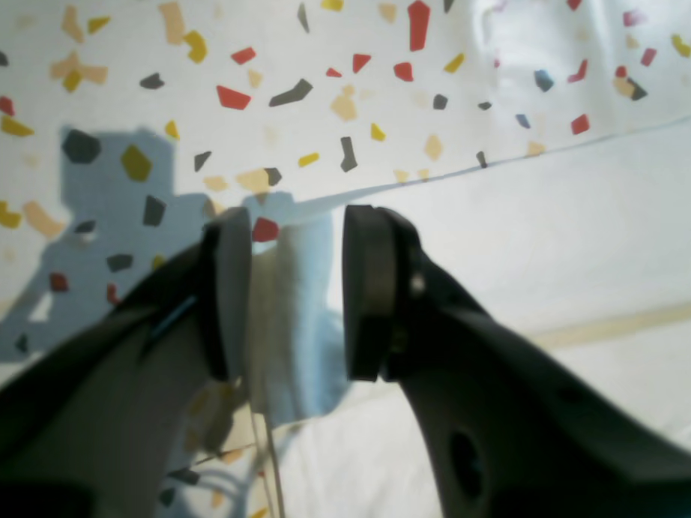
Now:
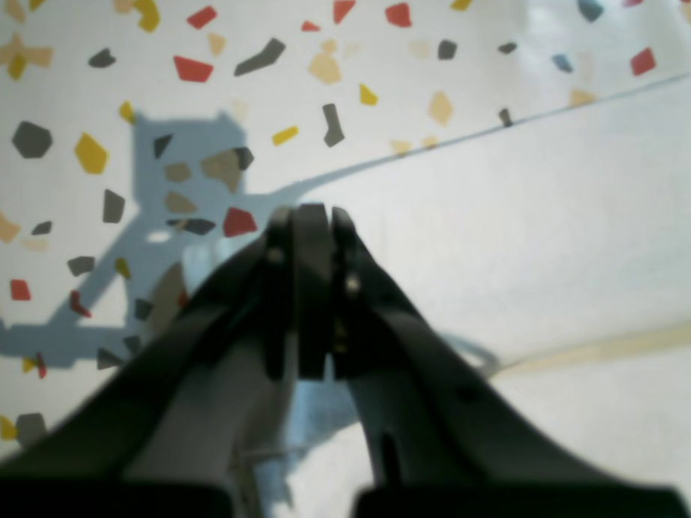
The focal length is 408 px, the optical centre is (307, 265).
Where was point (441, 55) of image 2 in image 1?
[435, 106]
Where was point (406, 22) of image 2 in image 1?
[409, 78]
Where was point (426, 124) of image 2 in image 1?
[422, 159]
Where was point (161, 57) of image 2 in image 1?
[206, 85]
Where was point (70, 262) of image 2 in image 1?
[109, 259]
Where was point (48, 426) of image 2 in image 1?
hidden
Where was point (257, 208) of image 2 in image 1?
[282, 219]
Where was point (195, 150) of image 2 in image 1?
[231, 166]
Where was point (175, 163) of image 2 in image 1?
[213, 176]
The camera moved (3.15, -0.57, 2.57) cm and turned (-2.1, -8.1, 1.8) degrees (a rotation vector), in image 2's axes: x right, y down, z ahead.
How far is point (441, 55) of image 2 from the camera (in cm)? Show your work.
Match in image 1: (435, 106)
Lens distortion: small
Corrected for the turn = (435, 106) rotated by (2.1, 8.1, -1.8) degrees = (499, 74)
Parallax in x = 499 - 441 = 58 px
Pixels from centre = 499 - 307 = 192 px
Depth = (focal length · move right - pixels from centre · move ahead) / parallax = (408 · 3.15 - 192 · 2.57) / 58 = (1285.2 - 493.44) / 58 = 791.76 / 58 = 13.7 cm
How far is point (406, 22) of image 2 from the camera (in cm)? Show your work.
Match in image 1: (409, 78)
Lens distortion: small
Corrected for the turn = (409, 78) rotated by (2.1, 8.1, -1.8) degrees = (469, 46)
Parallax in x = 469 - 406 = 63 px
Pixels from centre = 469 - 307 = 162 px
Depth = (focal length · move right - pixels from centre · move ahead) / parallax = (408 · 3.15 - 162 · 2.57) / 63 = (1285.2 - 416.34) / 63 = 868.86 / 63 = 13.8 cm
